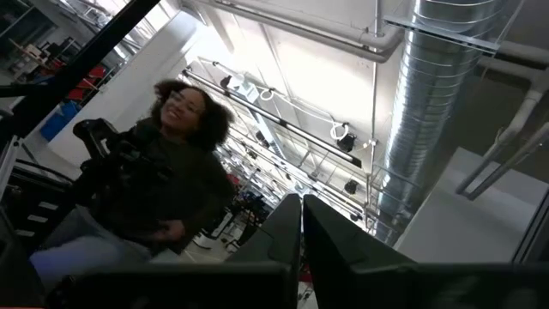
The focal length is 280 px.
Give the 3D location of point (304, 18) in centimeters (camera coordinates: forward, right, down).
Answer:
(212.2, 21.5, -106.4)

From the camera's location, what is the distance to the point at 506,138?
1693mm

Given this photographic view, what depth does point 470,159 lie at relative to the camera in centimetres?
251.6

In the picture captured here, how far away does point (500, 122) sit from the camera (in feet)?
6.74

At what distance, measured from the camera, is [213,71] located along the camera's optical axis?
4.49 meters

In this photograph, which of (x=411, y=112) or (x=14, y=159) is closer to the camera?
(x=14, y=159)

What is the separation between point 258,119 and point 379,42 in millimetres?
2944

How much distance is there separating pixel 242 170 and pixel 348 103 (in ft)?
7.58

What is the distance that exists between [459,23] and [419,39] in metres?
0.21

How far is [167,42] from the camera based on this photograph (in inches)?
131.55

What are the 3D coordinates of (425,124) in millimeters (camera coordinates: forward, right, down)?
(2074, 1119, -242)

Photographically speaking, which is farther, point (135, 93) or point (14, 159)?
point (135, 93)

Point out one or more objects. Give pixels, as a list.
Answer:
- person (163, 189)

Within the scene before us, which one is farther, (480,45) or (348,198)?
(348,198)

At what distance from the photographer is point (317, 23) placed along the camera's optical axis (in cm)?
205.4

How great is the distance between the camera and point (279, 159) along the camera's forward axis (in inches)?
188.42

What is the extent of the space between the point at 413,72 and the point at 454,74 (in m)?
0.22

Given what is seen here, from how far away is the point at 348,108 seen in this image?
9.924ft
